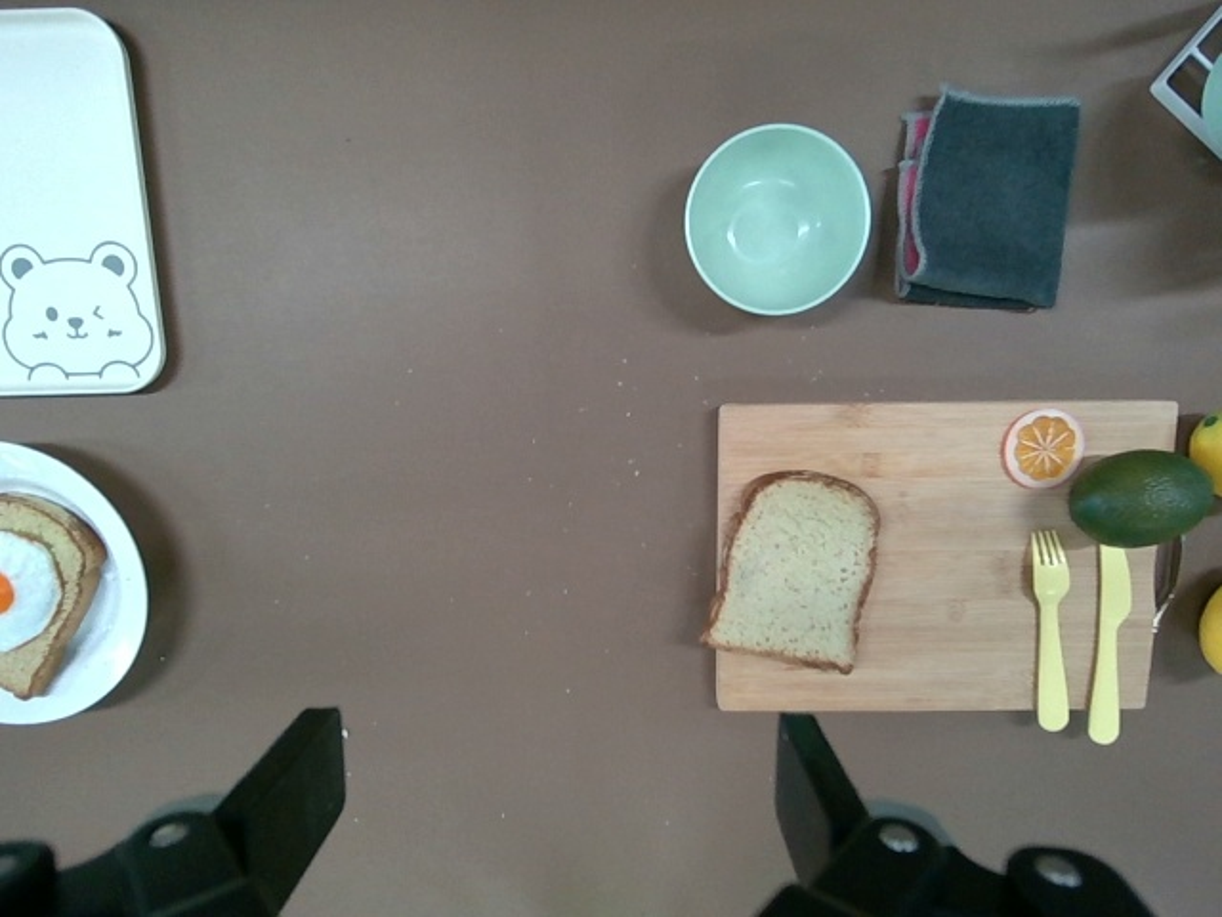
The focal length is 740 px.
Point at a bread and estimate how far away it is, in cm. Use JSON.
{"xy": [799, 553], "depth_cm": 53.3}
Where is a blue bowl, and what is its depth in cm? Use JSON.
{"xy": [778, 199], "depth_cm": 50.7}
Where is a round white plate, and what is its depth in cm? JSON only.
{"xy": [104, 648], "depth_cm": 57.5}
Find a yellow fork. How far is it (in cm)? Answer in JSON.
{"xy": [1051, 568], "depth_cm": 53.5}
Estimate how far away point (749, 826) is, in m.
0.604
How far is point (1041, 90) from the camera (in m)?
0.507
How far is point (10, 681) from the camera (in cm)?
55.4
